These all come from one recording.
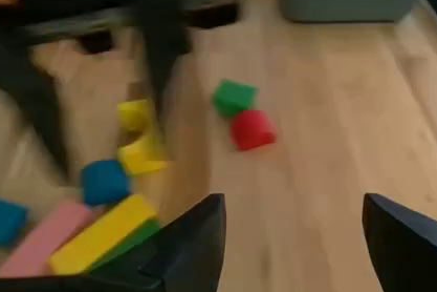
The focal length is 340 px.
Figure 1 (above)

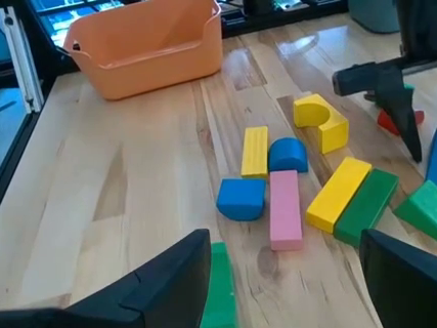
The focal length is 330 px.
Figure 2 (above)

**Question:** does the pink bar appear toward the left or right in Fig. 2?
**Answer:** right

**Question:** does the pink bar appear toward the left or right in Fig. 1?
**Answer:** left

